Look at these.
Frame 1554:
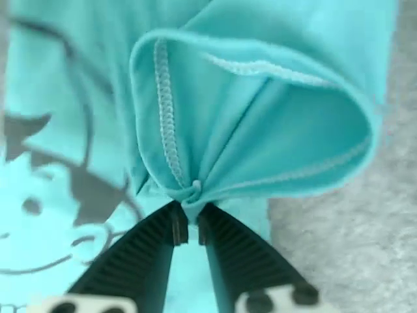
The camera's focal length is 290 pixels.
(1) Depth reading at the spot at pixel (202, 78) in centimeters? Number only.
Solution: 13.0
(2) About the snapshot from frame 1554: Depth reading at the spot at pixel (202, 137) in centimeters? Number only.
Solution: 13.5
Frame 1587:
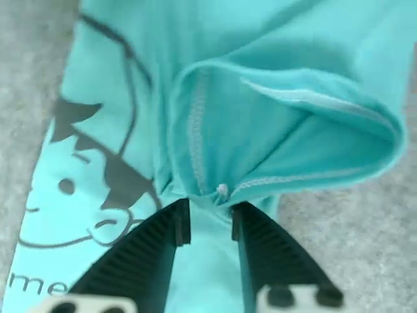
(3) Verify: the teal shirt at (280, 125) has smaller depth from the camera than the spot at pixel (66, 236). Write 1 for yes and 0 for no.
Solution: 1
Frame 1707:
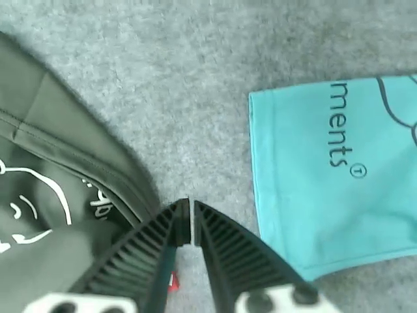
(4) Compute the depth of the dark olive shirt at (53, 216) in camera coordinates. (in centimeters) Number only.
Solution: 20.7
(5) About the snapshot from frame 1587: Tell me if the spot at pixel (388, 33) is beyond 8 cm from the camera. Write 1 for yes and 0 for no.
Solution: 1
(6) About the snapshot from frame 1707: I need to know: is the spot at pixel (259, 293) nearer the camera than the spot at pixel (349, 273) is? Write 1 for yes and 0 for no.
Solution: 1
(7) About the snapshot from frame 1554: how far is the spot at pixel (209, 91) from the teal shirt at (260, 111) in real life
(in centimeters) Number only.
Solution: 2.5
